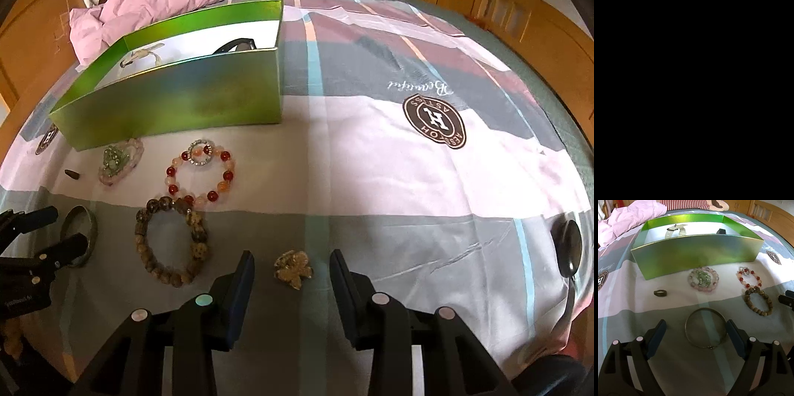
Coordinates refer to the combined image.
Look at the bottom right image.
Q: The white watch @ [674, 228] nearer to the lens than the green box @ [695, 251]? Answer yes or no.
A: no
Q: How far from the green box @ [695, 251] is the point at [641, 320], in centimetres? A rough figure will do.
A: 14 cm
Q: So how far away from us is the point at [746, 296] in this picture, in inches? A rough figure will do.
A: 6 in
